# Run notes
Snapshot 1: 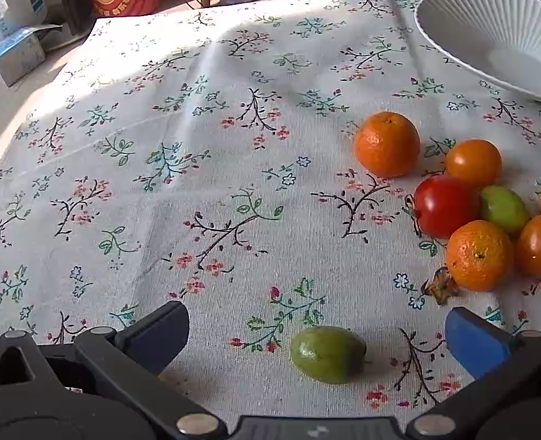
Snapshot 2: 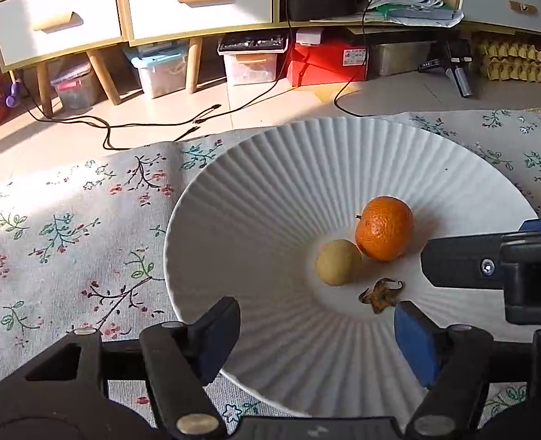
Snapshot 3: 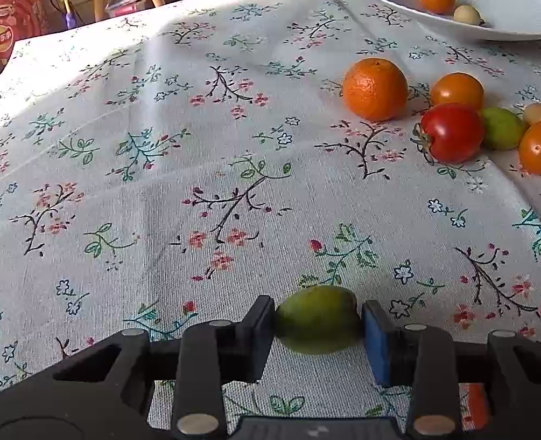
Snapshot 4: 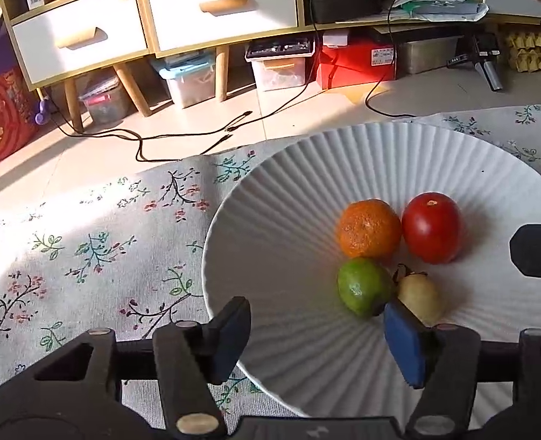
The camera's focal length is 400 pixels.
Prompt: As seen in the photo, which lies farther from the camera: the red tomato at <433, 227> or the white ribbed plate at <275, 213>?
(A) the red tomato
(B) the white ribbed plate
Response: B

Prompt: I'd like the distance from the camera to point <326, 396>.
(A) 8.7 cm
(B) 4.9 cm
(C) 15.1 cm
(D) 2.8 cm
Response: C

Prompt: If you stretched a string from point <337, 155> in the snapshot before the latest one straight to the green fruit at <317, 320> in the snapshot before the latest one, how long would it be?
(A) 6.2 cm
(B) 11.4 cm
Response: B

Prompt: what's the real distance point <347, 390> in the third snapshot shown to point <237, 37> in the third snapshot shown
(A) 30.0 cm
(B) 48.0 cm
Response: A

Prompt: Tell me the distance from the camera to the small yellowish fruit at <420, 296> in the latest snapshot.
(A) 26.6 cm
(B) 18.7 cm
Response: B

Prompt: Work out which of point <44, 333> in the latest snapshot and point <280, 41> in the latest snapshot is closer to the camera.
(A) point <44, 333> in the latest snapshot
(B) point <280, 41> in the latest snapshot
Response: A

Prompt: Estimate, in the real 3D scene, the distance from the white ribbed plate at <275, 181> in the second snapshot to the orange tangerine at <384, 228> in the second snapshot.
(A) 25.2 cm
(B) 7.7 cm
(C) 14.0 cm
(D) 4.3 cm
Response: B

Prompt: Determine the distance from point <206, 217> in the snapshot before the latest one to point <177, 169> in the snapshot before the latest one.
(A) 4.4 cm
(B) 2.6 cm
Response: A

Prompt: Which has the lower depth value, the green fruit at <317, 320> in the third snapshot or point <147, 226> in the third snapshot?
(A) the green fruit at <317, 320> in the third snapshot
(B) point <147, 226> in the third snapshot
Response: A

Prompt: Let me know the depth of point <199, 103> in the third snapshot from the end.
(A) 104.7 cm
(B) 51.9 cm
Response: A

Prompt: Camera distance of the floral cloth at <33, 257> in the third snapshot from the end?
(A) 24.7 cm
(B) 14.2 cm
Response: A

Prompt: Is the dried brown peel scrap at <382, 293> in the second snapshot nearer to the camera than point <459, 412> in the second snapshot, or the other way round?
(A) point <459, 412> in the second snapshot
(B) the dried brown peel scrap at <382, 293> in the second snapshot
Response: A

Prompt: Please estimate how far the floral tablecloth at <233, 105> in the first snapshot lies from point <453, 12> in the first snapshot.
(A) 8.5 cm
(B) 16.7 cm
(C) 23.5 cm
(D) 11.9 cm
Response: C

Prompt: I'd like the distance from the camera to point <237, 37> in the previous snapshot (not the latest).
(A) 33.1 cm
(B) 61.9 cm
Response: A

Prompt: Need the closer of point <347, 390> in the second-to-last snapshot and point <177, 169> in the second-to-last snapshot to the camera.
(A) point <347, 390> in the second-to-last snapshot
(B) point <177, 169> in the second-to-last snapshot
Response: A

